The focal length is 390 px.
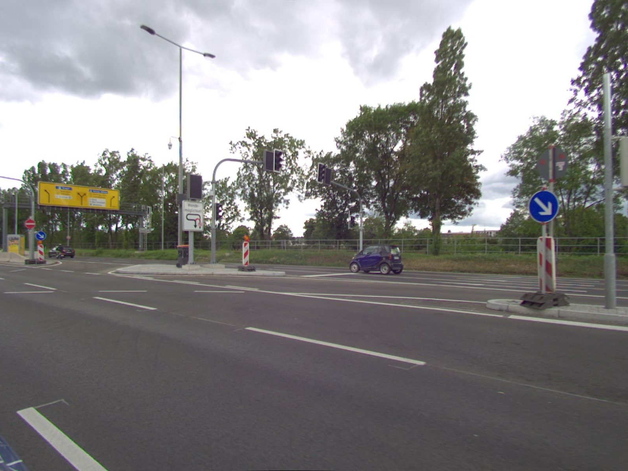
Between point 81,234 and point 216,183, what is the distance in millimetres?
70762

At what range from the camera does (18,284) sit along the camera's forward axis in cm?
1400

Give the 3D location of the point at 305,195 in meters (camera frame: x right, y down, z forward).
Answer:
(-0.85, -3.98, 39.87)

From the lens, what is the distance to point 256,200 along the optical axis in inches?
1813

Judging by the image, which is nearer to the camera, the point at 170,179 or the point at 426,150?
the point at 426,150

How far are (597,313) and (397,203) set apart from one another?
102 feet

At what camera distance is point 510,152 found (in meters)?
30.2

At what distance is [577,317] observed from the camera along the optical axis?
7073 millimetres

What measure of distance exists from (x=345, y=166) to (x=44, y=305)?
3170 cm

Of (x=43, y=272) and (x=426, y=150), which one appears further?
(x=426, y=150)

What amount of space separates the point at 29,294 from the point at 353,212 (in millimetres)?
30374

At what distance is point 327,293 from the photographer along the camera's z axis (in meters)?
10.7

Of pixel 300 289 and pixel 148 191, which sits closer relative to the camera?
pixel 300 289

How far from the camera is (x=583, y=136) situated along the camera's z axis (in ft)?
88.1

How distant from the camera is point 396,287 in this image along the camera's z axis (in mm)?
12974

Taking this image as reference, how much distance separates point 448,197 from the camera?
32.7m

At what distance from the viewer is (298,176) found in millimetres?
44413

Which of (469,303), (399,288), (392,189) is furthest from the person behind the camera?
(392,189)

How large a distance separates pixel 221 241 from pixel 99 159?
3059 centimetres

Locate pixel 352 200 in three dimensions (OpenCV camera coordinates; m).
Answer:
(4.06, -3.62, 42.04)

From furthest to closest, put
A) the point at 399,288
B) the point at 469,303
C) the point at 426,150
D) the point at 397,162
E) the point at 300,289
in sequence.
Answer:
the point at 397,162 > the point at 426,150 > the point at 399,288 > the point at 300,289 > the point at 469,303

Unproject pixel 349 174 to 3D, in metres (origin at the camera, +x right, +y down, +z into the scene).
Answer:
(3.67, -6.21, 40.89)

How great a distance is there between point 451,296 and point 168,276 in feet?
37.6
